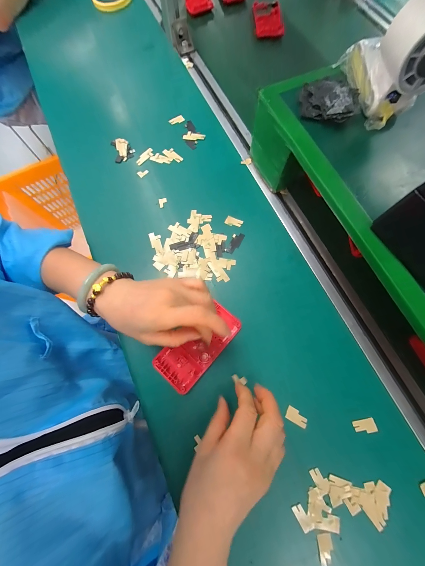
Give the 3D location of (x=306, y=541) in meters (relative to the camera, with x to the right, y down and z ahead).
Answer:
(0.107, 0.293, 0.247)

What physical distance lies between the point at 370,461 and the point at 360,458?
1.1cm

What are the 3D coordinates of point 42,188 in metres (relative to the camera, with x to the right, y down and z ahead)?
(-0.691, -0.388, 0.867)

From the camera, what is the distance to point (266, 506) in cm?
25.9

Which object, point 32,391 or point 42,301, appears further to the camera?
point 42,301

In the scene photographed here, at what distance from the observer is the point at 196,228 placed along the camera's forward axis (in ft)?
1.152

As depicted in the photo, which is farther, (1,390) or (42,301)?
(42,301)

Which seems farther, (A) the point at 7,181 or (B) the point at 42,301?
(A) the point at 7,181

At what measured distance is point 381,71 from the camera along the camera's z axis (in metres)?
0.240

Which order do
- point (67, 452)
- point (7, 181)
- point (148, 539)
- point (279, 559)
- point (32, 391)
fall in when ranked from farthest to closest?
point (7, 181), point (148, 539), point (279, 559), point (32, 391), point (67, 452)

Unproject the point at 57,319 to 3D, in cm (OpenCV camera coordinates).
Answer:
(-18.6, 4.3, 25.9)

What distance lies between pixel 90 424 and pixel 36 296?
15.4cm

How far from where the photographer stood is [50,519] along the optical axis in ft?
0.526

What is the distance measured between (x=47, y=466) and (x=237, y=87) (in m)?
0.817

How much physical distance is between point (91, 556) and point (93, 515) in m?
0.025

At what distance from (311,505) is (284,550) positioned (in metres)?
0.054

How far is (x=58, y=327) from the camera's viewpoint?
25.9cm

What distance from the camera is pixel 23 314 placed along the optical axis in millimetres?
230

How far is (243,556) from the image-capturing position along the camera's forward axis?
0.809 feet

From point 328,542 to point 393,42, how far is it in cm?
55.1

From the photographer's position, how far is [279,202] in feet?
1.180

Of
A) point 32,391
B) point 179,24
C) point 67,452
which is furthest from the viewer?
point 179,24

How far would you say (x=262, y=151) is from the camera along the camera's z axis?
0.346 m
